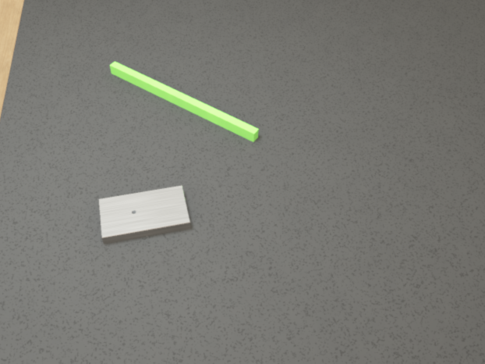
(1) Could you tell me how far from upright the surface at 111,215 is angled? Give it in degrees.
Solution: 90
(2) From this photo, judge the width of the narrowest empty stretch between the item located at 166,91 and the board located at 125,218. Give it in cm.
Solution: 12
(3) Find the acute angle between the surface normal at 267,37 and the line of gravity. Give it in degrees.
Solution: 0
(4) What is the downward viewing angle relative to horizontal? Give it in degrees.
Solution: 49
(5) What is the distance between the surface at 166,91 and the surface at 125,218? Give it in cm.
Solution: 21
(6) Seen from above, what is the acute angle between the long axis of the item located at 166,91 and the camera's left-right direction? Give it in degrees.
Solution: 34
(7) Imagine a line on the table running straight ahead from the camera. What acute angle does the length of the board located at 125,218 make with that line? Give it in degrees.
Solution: 74
